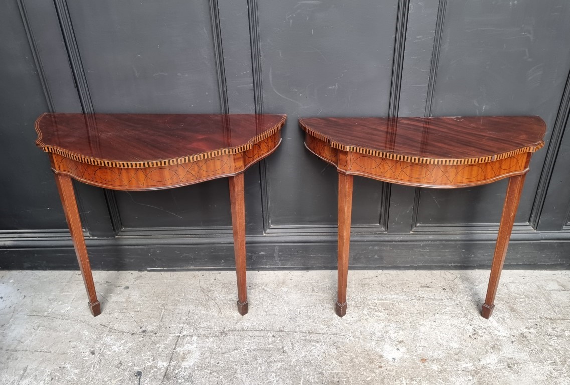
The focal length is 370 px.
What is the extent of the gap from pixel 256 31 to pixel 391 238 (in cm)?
141

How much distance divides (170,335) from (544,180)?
2240 mm

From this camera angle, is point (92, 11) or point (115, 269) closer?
point (92, 11)

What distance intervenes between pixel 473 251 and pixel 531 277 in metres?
0.37

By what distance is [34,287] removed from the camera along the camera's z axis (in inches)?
88.8

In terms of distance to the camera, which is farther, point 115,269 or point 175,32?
point 115,269

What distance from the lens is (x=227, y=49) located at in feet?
6.09

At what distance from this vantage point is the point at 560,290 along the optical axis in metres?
2.16

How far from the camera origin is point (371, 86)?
6.30 feet

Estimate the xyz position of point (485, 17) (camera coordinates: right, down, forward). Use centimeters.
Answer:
(96, -84, 177)

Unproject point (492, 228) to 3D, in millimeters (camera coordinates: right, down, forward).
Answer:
(1264, 222, 2254)

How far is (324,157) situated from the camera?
1748mm

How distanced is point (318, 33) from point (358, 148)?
69 cm

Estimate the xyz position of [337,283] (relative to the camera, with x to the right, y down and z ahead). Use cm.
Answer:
(32, 55, 224)

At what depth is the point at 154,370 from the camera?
67.6 inches

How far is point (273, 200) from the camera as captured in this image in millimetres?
2221

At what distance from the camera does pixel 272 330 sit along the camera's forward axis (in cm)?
192

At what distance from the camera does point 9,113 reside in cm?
203

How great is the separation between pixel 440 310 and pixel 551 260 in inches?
34.9

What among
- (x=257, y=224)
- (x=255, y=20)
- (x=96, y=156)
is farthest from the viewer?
(x=257, y=224)

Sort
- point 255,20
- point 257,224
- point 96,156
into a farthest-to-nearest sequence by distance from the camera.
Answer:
point 257,224, point 255,20, point 96,156

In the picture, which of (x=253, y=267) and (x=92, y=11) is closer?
(x=92, y=11)

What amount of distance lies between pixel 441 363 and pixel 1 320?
2.30 m
